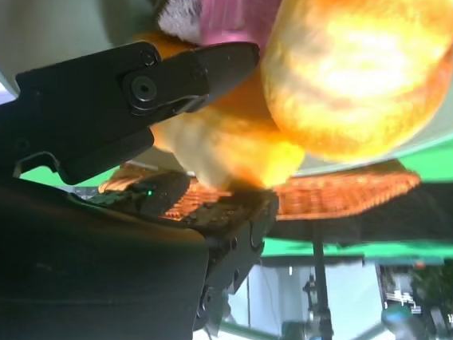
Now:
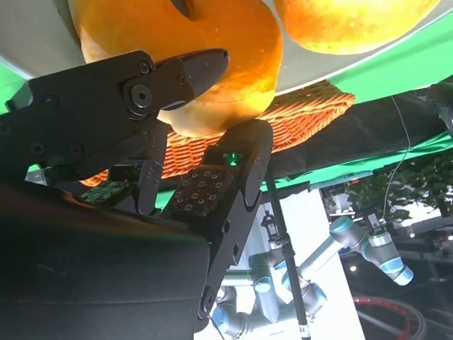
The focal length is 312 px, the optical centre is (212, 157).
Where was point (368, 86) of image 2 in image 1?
[444, 165]
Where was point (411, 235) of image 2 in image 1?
out of view
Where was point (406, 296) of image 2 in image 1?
out of view
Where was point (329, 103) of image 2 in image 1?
[389, 178]
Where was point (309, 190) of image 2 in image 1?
[363, 263]
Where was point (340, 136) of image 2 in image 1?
[407, 213]
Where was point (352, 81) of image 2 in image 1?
[425, 156]
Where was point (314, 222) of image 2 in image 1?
[365, 301]
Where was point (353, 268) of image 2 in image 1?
out of view
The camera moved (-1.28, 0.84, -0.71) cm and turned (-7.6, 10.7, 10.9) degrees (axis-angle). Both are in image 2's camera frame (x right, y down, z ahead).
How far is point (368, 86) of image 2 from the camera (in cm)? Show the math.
Same point in image 1: (444, 165)
Lens distortion: small
Corrected for the turn = (444, 165) rotated by (7.6, -10.7, -10.9) degrees = (360, 90)
Shift in x = 360 − 368 = -8 px, too small to triangulate
Estimated depth ≈ 52.1 cm
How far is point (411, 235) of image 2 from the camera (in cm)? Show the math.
Same point in image 1: out of view, so can't triangulate
Estimated depth ≈ 444.1 cm
